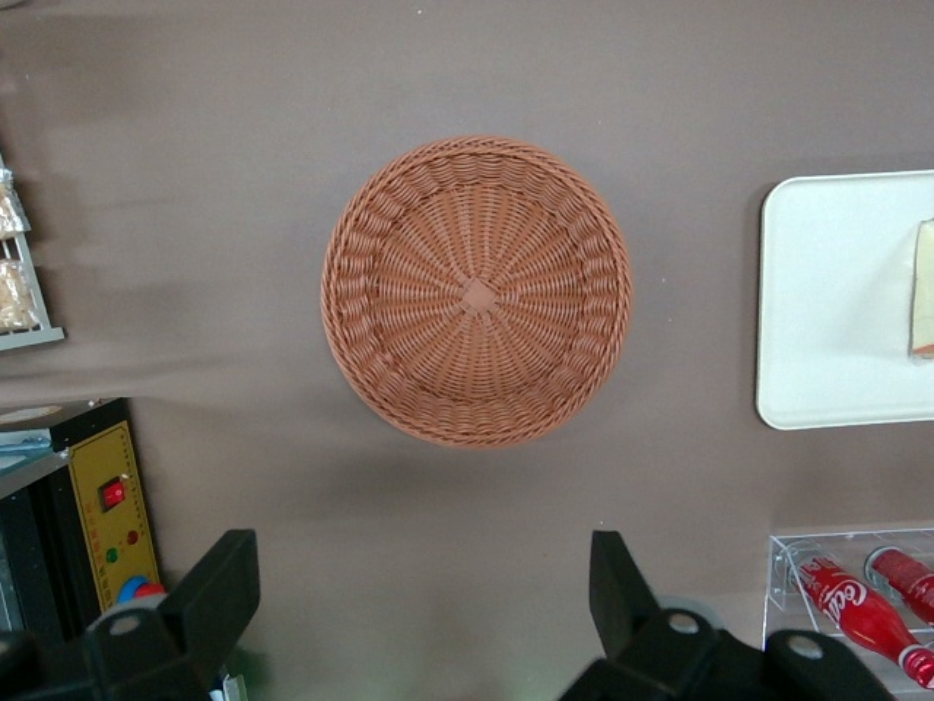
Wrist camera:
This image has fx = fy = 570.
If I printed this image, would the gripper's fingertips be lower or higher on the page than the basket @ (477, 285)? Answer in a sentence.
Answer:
The gripper's fingertips are lower in the image.
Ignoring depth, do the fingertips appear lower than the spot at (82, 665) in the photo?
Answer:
No.
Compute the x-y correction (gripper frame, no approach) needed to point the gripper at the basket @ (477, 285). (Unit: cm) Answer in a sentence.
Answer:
The in-plane displacement from the gripper axis to the basket @ (477, 285) amounts to 2.2 centimeters to the right and 5.6 centimeters up.
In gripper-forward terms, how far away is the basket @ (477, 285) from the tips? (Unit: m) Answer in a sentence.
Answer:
The approach-axis offset between the TCP and the basket @ (477, 285) is 0.429 meters.
